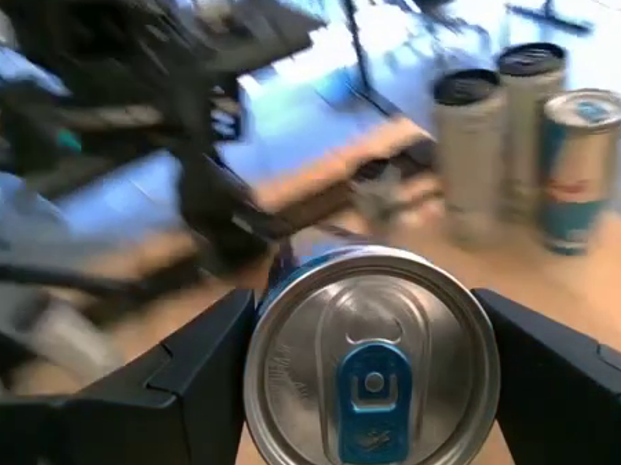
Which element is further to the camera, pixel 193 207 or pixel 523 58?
pixel 193 207

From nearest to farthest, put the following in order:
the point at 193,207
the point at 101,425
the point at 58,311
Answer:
1. the point at 101,425
2. the point at 58,311
3. the point at 193,207

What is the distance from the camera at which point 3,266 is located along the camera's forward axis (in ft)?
1.93

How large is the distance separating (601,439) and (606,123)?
1.003 feet

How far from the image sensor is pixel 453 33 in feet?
9.99

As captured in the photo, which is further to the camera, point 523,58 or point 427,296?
point 523,58

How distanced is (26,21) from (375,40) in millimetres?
3190

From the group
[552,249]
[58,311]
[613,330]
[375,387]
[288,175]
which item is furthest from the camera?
[288,175]

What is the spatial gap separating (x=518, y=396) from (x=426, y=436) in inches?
0.75

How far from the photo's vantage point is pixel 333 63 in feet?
10.50

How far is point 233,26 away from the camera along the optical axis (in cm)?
106.5

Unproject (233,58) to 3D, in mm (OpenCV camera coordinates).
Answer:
(-169, -385, 988)

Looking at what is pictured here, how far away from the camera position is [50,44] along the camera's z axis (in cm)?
30.4

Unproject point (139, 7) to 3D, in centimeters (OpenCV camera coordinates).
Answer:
(-11.7, -15.5, 30.9)

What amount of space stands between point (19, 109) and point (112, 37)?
0.08 metres

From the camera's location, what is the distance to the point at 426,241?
442 mm

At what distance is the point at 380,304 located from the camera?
8.5 centimetres

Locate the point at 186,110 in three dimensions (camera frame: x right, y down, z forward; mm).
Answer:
(-86, -85, 315)

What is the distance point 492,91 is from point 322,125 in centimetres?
237.0

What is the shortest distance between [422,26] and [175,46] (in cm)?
326.5

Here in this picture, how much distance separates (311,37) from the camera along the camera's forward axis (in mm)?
1007

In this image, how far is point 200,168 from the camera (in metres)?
0.61

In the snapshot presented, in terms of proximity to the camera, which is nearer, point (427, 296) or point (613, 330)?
point (427, 296)
